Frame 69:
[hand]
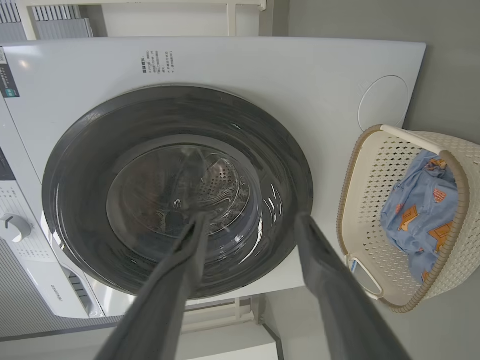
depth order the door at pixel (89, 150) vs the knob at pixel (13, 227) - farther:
the knob
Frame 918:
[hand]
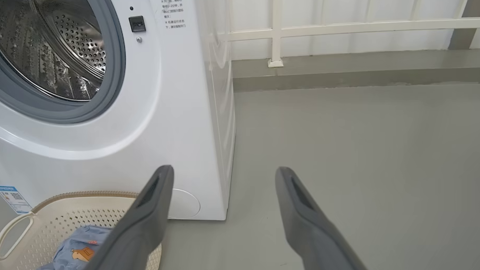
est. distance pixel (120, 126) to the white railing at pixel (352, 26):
1.011 m
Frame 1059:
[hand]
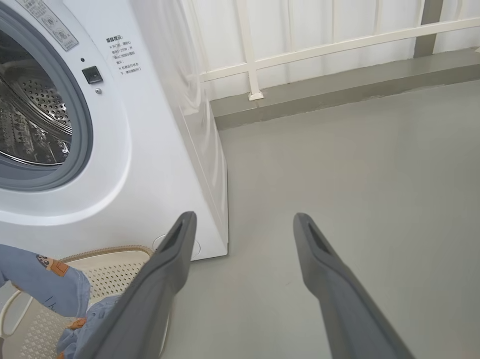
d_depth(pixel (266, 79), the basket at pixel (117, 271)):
0.656 m
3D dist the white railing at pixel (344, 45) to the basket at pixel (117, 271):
1.147 m
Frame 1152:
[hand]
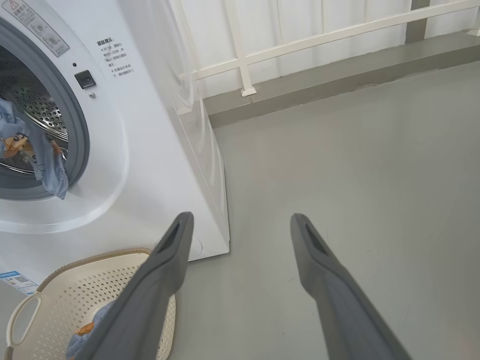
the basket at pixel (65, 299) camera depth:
0.507 m
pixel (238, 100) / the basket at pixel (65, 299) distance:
0.927 m
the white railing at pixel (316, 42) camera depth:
1.033 m
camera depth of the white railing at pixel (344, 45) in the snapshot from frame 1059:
1.021 m
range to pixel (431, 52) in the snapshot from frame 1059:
1.125 m
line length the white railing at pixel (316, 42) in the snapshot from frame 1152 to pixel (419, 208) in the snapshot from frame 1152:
0.806 m
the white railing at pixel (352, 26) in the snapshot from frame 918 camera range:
1.077 m
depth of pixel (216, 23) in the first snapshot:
1.016 m
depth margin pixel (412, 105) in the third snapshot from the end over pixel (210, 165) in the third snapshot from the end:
0.492 m
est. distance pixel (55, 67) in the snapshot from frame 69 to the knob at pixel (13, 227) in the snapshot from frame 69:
0.288 m
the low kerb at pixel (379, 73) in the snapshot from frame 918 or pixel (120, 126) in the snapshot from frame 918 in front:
pixel (120, 126) in the snapshot from frame 918
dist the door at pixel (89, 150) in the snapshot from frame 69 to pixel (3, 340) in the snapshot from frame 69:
2.467 m
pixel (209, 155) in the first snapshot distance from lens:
0.461 m
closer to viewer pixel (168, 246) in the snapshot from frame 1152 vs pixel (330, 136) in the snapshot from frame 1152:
pixel (168, 246) in the snapshot from frame 1152
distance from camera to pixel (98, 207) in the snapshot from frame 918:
0.532 m
